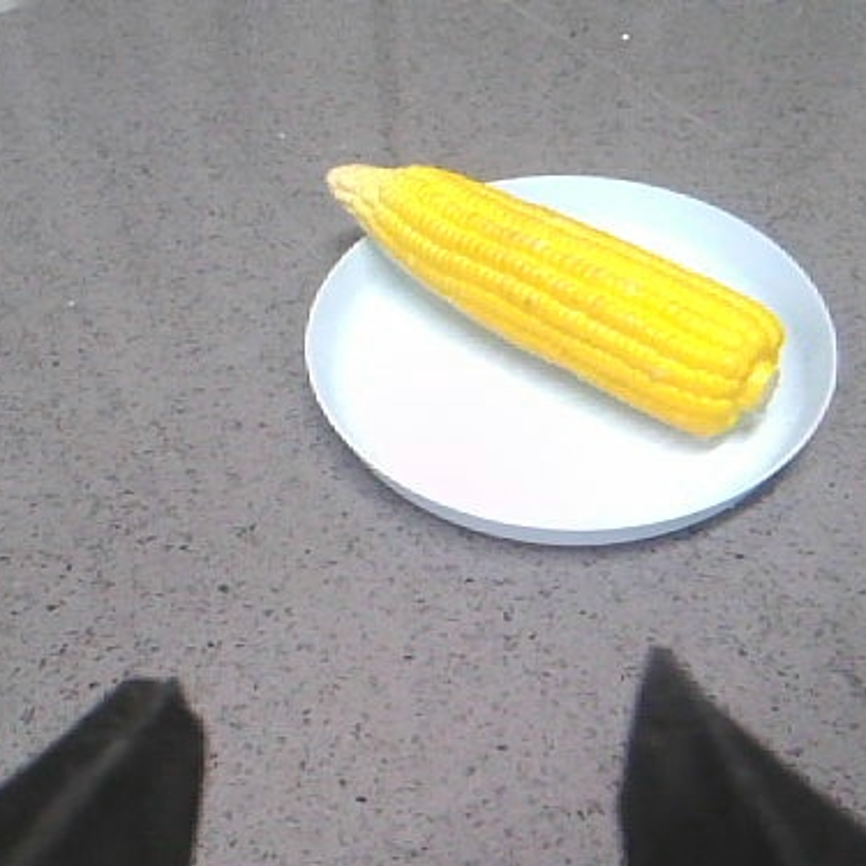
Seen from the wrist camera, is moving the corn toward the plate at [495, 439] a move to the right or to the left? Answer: left
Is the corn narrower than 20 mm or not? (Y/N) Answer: N
